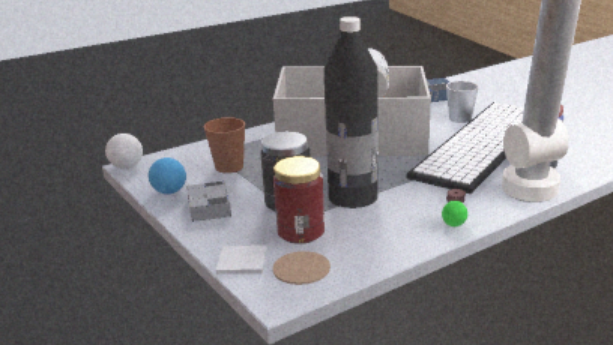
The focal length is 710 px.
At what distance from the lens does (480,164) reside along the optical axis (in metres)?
1.324

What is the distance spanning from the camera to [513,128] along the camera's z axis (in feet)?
3.951

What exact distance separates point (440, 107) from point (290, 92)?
35.4cm

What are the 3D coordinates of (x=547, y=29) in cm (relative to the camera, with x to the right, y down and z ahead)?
(37.5, -22.3, 109.7)

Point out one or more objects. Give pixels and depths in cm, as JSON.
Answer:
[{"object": "jar", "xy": [299, 200], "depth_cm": 109.1}, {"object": "cup", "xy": [226, 143], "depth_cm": 133.9}, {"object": "bottle", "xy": [352, 120], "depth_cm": 115.7}, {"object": "tile", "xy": [241, 260], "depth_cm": 108.2}]

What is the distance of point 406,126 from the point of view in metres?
1.387

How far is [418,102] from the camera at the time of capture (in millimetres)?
1364

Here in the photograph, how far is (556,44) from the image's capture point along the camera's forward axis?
1.100 m

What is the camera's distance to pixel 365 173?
120.2 centimetres

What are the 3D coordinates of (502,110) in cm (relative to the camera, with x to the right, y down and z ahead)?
(43.7, -14.0, 157.2)

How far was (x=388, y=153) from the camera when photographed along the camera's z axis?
1.414 metres

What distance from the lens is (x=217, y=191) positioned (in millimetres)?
1250
